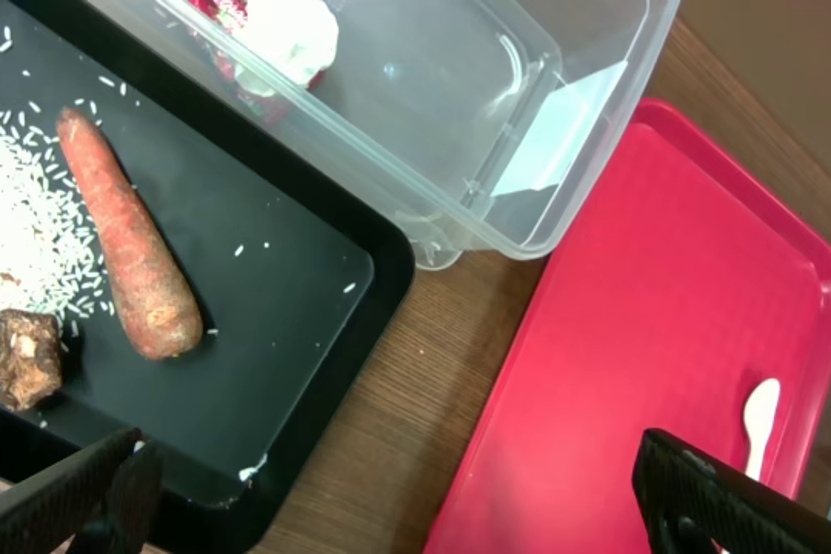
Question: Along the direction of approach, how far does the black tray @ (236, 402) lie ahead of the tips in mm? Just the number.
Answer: 143

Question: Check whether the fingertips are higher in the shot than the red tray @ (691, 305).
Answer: no

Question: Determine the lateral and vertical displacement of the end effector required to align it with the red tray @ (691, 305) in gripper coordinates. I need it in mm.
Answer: right 233, down 119

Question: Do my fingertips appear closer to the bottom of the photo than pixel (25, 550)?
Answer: no

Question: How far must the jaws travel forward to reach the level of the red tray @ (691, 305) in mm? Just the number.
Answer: 271

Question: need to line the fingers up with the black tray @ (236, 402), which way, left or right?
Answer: left

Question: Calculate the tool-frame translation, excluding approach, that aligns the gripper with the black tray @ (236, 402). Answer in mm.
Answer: left 86, down 108

